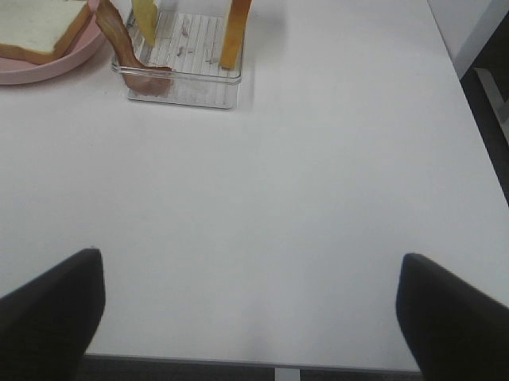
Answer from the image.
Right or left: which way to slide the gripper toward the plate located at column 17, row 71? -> left
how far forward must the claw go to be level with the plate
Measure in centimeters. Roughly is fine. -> approx. 32 centimeters
